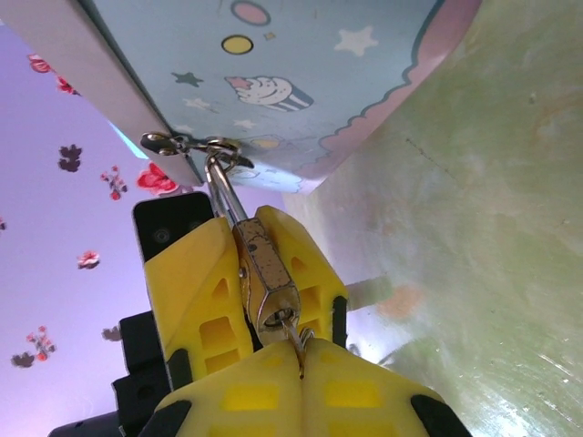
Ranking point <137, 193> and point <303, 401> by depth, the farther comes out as point <137, 193>.
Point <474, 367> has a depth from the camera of 163 mm.
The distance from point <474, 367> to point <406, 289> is 62 mm.
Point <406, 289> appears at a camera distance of 217 mm.
